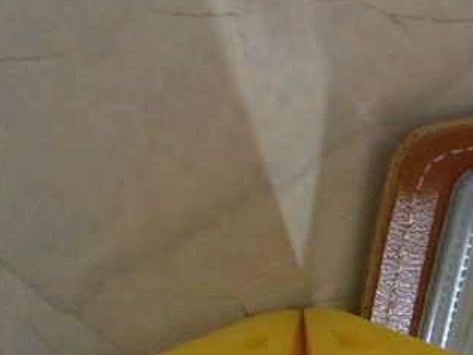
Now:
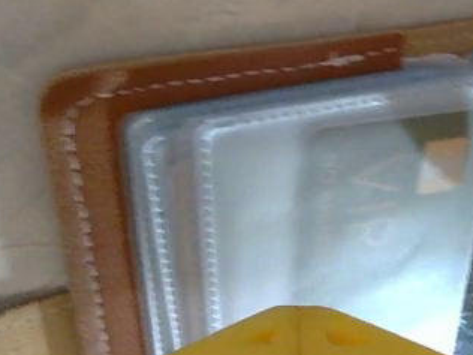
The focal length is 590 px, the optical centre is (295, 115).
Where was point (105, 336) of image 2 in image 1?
out of view
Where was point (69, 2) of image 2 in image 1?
[451, 65]
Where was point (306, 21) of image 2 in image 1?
out of view
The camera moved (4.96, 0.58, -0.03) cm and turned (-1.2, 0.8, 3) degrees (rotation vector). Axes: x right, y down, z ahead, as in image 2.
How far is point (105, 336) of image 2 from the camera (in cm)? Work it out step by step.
In image 1: out of view, so can't triangulate
Depth by eye ≈ 10.2 cm
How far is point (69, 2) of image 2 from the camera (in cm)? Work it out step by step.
In image 1: (451, 65)
Lens distortion: small
Without the rotation = (451, 65) rotated by (1.2, -0.8, -3) degrees = (439, 45)
Parallax in x = 439 - 69 = 370 px
Pixels from centre = 439 - 295 = 144 px
Depth = (focal length * move right - pixels from centre * move ahead) / parallax = (590 * 4.96 - 144 * (-0.03)) / 370 = (2926.4 - (-4.32)) / 370 = 2930.72 / 370 = 7.9 cm
